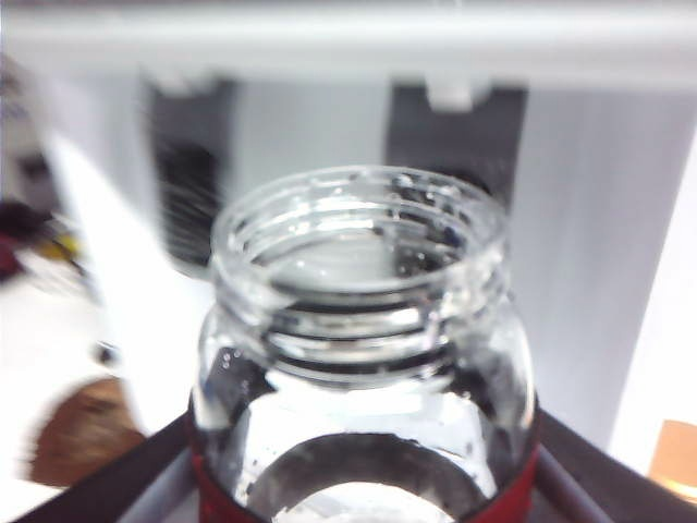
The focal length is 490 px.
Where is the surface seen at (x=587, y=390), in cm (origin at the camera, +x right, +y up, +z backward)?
(8.7, -4.9, -18.6)

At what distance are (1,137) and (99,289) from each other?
1.825 metres

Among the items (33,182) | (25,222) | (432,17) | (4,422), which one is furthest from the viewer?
(33,182)

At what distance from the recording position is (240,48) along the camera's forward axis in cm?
14.6

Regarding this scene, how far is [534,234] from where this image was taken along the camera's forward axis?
0.174m

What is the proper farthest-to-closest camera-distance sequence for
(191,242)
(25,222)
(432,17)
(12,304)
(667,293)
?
(25,222), (12,304), (191,242), (667,293), (432,17)

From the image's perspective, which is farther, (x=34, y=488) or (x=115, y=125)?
(x=34, y=488)

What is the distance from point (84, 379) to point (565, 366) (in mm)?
359

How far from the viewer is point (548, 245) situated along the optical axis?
0.579ft

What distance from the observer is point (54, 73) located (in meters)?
0.208

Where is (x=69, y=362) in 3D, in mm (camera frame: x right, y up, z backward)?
(-236, -84, -412)

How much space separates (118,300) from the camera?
0.883ft

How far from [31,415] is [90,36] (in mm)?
302

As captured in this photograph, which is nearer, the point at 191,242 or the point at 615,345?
the point at 615,345

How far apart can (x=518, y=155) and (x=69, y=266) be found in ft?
1.644

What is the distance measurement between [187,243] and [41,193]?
2046 millimetres

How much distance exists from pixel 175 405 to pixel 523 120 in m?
0.264

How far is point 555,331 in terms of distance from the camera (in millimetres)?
190

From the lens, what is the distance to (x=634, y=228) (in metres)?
0.149

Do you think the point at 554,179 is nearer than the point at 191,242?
Yes

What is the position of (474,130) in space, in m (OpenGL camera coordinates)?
(0.038, 0.042, -0.159)

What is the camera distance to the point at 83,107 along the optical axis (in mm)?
218

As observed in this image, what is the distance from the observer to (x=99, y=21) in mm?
159
